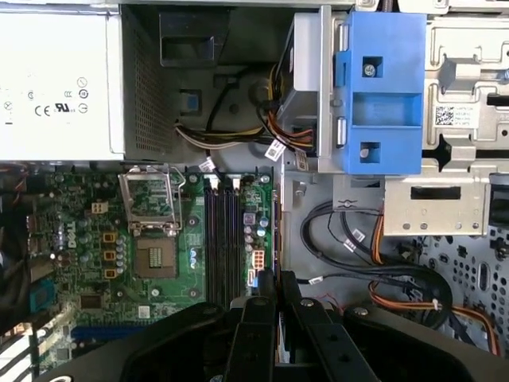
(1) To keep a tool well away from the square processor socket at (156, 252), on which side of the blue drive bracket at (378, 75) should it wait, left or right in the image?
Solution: right
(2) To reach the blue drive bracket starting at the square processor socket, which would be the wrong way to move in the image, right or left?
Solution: left
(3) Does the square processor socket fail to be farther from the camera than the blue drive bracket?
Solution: no
